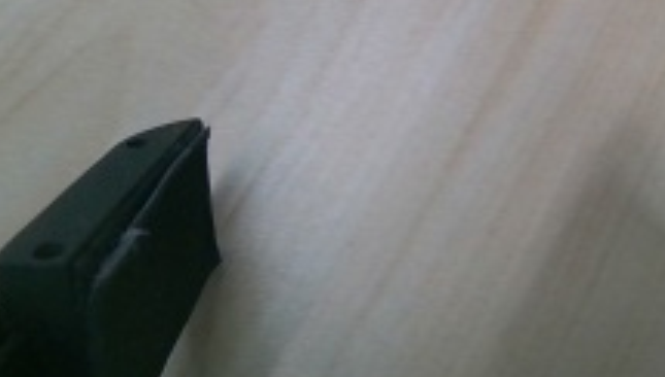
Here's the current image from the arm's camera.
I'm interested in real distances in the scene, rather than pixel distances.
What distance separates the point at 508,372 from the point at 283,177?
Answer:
47mm
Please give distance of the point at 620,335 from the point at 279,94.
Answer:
68mm
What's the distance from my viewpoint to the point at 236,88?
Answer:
118mm
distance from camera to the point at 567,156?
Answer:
110mm
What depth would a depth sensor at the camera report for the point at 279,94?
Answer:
117mm
